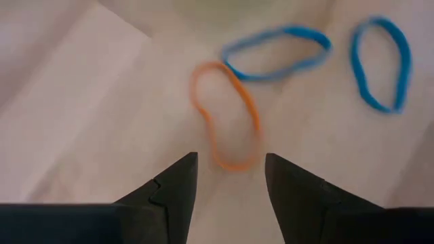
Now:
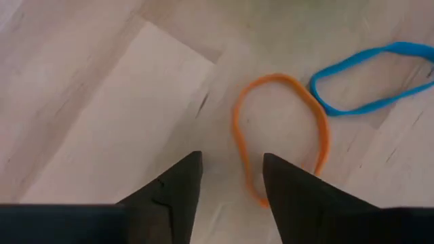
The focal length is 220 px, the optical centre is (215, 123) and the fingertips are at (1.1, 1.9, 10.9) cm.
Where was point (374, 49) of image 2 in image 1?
[274, 32]
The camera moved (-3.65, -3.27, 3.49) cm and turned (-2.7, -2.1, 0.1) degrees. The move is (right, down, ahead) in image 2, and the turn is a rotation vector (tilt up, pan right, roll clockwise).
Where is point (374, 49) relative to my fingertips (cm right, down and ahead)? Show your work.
Match in image 1: (274, 32)
Lens distortion: small
Corrected for the turn = (274, 32) rotated by (2.7, 2.1, -0.1) degrees = (284, 18)
Disparity in x = 284 - 374 = -90 px
Pixels from centre = 284 - 215 = 69 px
Depth = (focal length * move right - pixels from centre * move ahead) / disparity = (220 * (-3.65) - 69 * 3.49) / (-90) = (-803 - 240.81) / (-90) = -1043.81 / (-90) = 11.6 cm
Right of the camera: about 8.5 cm
Down from the camera: about -4.0 cm
Offset = (right, down, depth) - fingertips = (8.5, -4.0, 11.6) - (1.1, 1.9, 10.9) = (7.4, -5.9, 0.7) cm
Would the fingertips close on that exact spot? no
